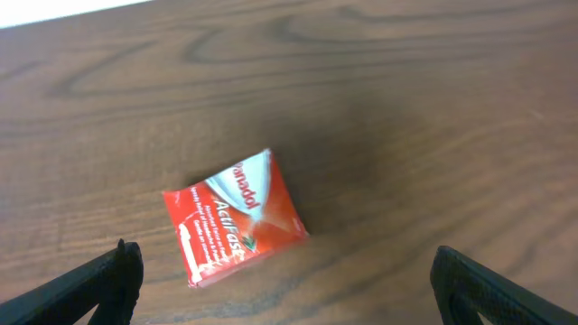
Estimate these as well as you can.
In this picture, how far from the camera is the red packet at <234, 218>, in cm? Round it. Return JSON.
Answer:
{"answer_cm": 20}
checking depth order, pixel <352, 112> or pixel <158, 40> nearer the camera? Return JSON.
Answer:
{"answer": "pixel <352, 112>"}
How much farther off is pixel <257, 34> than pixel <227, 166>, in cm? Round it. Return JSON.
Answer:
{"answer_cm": 5}
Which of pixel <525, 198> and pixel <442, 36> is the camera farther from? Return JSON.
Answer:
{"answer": "pixel <442, 36>"}
